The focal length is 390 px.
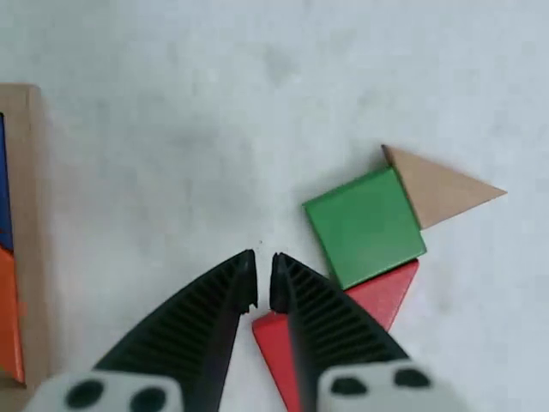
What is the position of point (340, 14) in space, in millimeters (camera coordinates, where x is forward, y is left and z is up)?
(140, -21, 69)

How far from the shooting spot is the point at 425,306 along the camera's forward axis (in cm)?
15.3

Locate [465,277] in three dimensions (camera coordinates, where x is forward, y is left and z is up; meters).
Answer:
(0.151, -0.071, -0.028)

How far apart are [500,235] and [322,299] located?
88 mm

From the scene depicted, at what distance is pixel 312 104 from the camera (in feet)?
0.471

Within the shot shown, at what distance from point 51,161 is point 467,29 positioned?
0.160 meters

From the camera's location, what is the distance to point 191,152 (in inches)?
5.70

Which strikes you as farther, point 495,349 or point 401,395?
point 495,349

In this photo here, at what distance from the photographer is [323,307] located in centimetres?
9.9

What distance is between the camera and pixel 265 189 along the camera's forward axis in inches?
5.77

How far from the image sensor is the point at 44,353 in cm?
14.7

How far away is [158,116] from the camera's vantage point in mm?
143

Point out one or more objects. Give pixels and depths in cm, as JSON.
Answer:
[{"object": "green square", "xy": [364, 224], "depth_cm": 14.3}, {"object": "red triangle", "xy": [384, 295], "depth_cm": 14.3}, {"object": "tan triangle", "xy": [438, 188], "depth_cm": 14.4}]

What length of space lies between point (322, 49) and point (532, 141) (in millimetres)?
86

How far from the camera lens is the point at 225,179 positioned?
14.6 centimetres

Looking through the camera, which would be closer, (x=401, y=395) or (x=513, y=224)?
(x=401, y=395)

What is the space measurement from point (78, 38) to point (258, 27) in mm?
65
